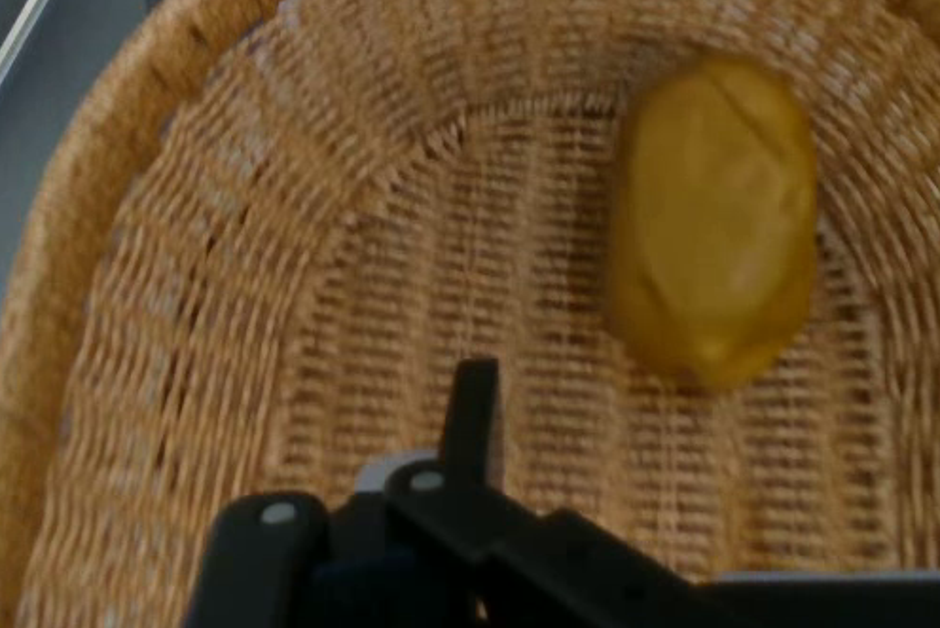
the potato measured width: 51 millimetres
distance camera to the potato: 276 millimetres
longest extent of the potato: 89 millimetres
